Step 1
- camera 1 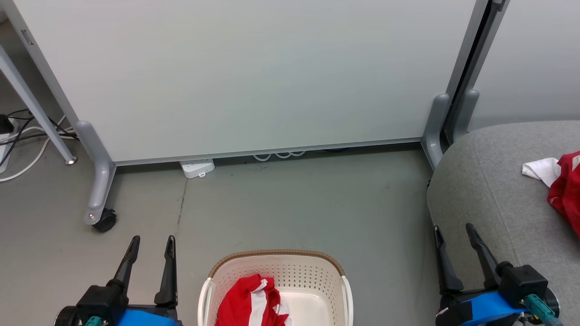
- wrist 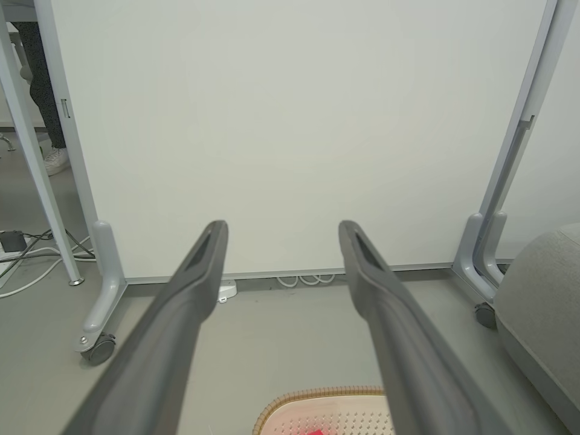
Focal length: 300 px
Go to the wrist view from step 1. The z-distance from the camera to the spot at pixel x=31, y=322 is 28.1 in.
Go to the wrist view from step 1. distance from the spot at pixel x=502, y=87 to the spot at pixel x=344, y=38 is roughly 15.2 in
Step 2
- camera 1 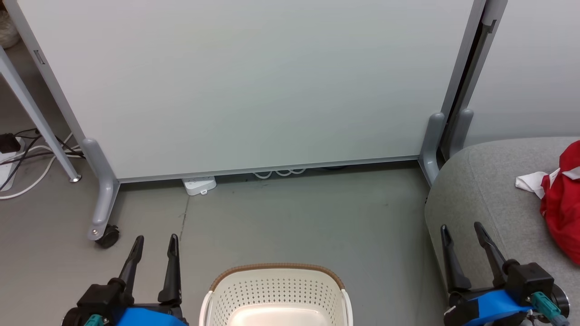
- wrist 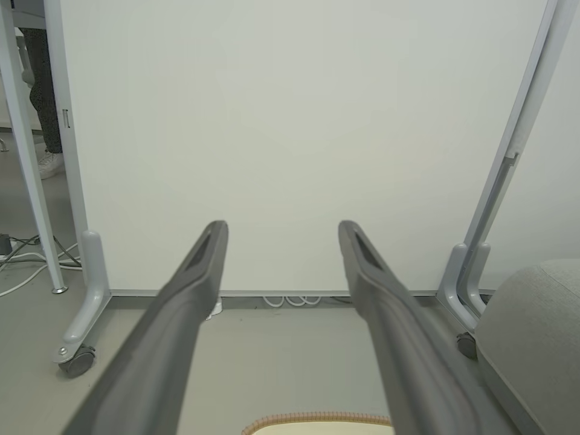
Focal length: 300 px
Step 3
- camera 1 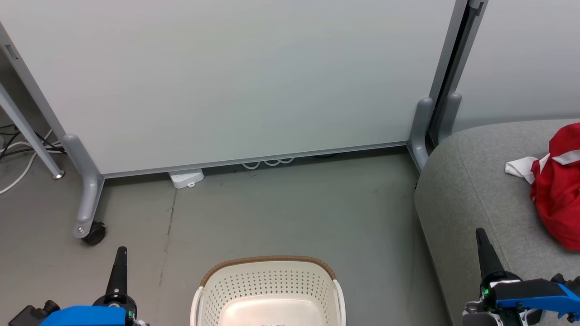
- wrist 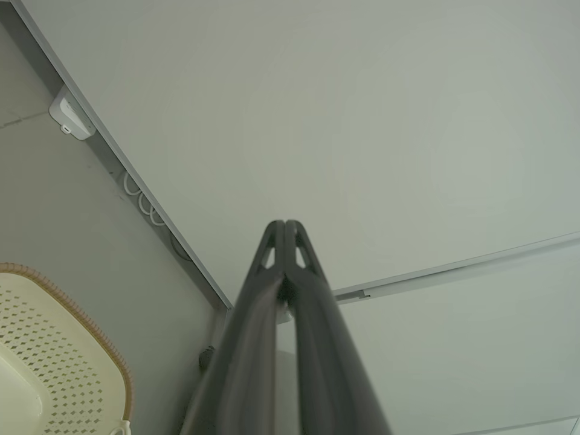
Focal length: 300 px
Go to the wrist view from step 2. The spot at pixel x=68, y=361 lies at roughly 23.3 in from the camera.
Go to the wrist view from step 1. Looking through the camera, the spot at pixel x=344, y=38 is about 22.0 in away.
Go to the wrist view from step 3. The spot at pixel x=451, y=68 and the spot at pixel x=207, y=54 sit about 18.4 in from each other.
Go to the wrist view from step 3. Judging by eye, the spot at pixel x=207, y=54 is 21.8 in from the camera.
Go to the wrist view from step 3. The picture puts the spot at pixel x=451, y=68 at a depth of 21.8 in.
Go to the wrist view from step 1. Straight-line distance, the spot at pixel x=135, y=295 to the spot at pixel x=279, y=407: 22.1 in.
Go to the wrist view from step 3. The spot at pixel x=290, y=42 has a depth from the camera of 21.2 in.
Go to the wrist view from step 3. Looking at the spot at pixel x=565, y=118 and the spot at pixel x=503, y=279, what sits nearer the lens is the spot at pixel x=565, y=118.
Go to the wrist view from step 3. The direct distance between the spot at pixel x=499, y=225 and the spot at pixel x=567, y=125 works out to 10.7 in.
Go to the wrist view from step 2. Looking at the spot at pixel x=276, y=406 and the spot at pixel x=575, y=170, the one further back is the spot at pixel x=575, y=170.
